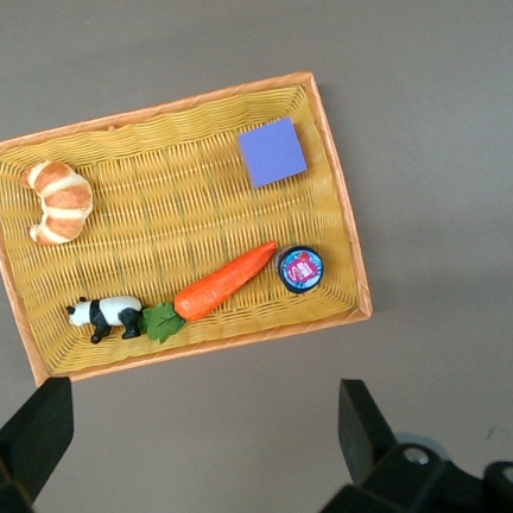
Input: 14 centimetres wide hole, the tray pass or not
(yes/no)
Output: No
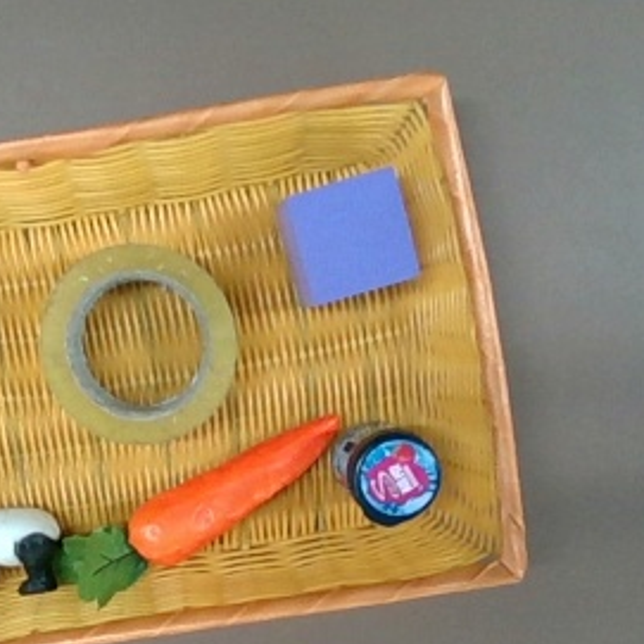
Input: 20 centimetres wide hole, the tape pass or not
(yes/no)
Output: Yes
